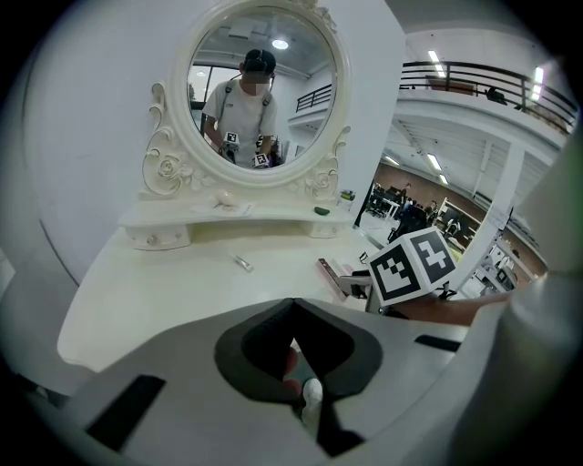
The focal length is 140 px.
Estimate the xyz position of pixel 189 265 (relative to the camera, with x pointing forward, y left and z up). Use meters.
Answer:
(0.273, 0.234, -0.076)

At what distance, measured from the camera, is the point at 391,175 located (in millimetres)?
4279

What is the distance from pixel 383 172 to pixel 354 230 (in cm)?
553.1

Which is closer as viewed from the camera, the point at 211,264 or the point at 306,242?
the point at 211,264

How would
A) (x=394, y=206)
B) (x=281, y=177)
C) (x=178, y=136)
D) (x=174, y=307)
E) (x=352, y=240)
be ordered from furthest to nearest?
(x=394, y=206), (x=352, y=240), (x=281, y=177), (x=178, y=136), (x=174, y=307)

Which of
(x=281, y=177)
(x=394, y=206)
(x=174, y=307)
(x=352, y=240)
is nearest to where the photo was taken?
(x=174, y=307)

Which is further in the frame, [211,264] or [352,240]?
[352,240]

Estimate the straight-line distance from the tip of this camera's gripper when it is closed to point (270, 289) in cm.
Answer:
18.8

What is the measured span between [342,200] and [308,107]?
5.461 meters

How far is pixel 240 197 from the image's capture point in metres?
0.413

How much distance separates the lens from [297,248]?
42.0 cm

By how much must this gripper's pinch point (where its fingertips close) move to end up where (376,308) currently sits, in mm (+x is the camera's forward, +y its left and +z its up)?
(39, -103, -45)

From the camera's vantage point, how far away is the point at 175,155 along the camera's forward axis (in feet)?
0.879

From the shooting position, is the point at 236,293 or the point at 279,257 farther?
the point at 279,257

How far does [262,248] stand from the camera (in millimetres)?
385

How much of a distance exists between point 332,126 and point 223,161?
1.219 feet

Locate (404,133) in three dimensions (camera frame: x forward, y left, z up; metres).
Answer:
(2.336, -2.731, 2.414)

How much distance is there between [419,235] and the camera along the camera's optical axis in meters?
0.117

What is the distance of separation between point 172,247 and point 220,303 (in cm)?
20.9

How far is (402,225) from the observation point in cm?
227.5

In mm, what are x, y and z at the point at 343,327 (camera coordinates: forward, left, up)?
(64, -29, -52)

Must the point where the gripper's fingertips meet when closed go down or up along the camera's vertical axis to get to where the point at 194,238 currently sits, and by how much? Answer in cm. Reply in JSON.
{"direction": "up", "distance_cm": 3.8}

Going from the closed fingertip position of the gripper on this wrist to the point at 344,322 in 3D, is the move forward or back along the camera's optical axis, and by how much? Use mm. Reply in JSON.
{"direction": "back", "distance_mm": 42}

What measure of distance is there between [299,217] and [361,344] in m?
0.373

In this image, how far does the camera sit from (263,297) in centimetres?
25.9

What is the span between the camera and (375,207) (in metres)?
4.264

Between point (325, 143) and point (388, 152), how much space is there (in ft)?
17.902
